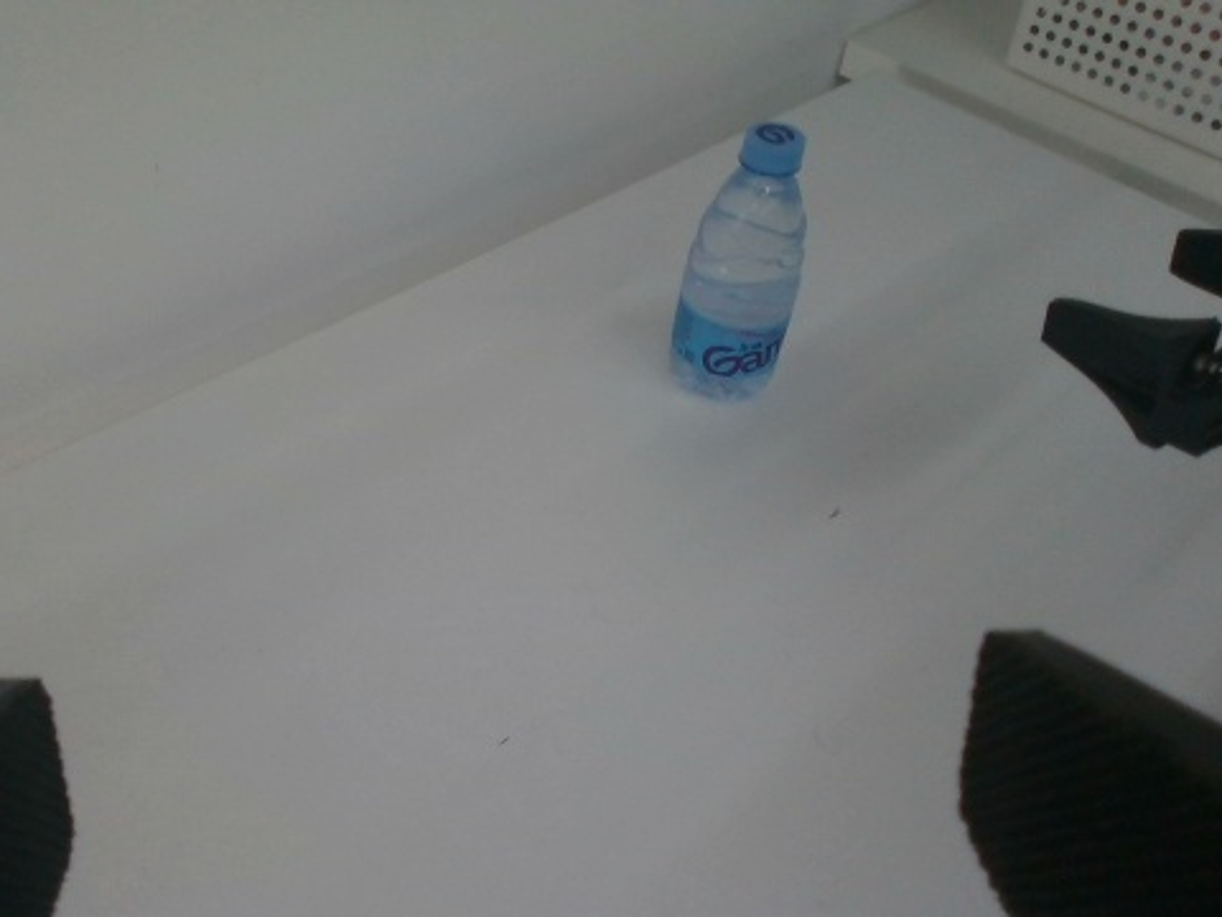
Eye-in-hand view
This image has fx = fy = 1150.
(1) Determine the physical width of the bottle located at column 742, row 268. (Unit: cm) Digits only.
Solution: 6.2
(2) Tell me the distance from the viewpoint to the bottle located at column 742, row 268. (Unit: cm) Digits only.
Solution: 62.4
